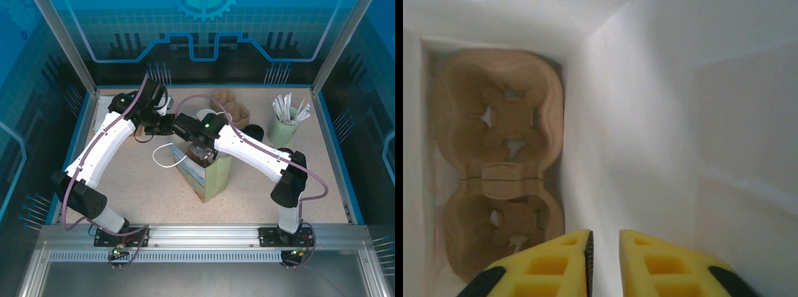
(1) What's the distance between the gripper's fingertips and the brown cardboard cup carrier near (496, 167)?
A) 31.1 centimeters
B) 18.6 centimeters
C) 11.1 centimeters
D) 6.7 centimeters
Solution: C
